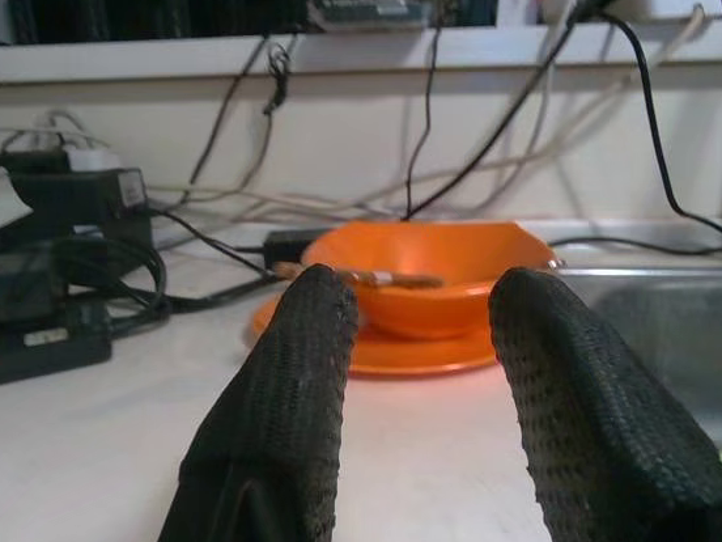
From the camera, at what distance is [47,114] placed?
64.6 centimetres

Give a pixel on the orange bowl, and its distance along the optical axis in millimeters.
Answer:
(419,292), 333 millimeters

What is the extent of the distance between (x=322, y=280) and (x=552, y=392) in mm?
43

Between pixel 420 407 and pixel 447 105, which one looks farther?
pixel 447 105

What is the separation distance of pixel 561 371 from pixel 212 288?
48.4 centimetres

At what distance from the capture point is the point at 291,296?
0.09 metres

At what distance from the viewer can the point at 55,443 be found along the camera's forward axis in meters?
0.30

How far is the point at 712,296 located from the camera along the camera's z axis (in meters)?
0.50

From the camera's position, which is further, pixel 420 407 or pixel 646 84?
pixel 646 84

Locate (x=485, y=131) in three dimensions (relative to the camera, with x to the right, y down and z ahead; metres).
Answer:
(0.139, -0.155, 0.580)

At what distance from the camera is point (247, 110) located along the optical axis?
2.007 ft

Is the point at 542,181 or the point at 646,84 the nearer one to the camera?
the point at 646,84

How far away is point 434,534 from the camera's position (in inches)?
8.62

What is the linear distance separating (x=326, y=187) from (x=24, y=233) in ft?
1.02

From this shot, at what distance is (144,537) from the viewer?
23.1 centimetres

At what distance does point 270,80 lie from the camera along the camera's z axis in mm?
598

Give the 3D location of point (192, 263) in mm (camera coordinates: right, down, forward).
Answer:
(-188, -8, 600)

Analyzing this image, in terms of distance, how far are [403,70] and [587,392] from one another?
543 millimetres
